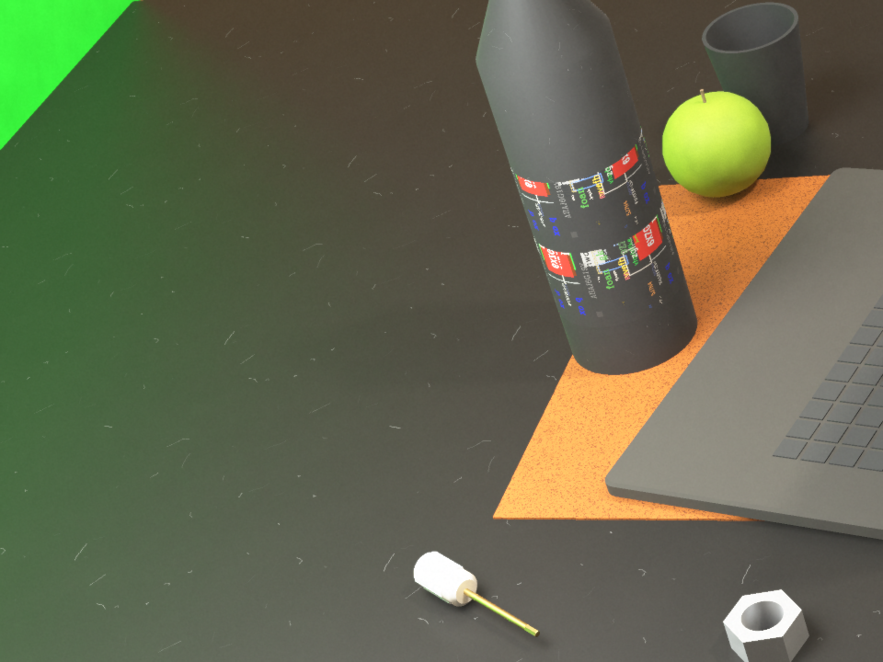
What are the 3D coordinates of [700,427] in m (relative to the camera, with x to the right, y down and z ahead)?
(0.163, 0.060, 1.493)

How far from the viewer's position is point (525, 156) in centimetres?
150.3

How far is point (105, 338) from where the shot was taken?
1.831 metres

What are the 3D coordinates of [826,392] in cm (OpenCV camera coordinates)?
(24.0, 3.8, 148.2)

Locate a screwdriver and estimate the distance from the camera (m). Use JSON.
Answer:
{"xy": [456, 586], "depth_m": 1.428}

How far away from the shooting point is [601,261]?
5.033ft

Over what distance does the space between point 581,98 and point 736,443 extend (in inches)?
9.20

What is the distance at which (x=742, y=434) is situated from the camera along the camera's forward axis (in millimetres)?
1474

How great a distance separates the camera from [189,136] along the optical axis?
2072mm

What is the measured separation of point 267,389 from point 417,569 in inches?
11.54

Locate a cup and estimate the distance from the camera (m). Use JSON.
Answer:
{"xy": [762, 63], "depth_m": 1.721}

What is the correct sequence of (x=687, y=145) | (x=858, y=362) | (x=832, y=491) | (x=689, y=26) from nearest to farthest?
1. (x=832, y=491)
2. (x=858, y=362)
3. (x=687, y=145)
4. (x=689, y=26)

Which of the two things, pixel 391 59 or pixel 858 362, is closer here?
pixel 858 362

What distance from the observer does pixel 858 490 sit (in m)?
1.398

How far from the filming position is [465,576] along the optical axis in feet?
4.696

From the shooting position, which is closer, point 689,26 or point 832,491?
point 832,491

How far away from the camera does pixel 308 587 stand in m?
1.501

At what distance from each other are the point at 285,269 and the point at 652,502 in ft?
1.555

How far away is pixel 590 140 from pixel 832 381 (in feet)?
0.704
